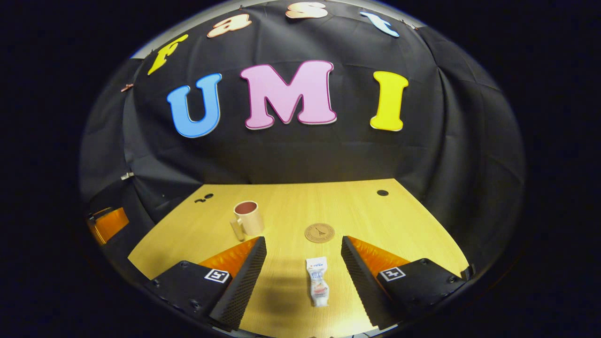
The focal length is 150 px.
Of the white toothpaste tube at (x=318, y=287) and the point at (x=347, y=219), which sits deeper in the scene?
point at (x=347, y=219)
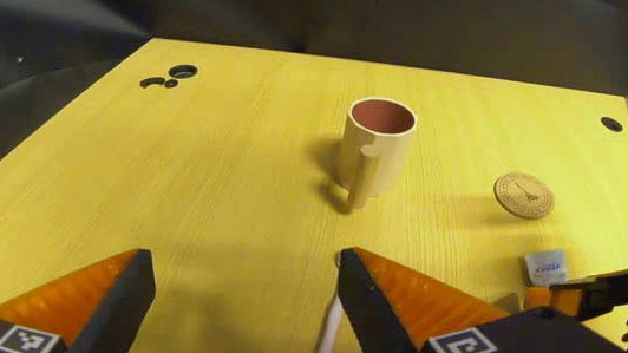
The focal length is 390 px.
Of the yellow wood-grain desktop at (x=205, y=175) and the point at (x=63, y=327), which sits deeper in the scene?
yellow wood-grain desktop at (x=205, y=175)
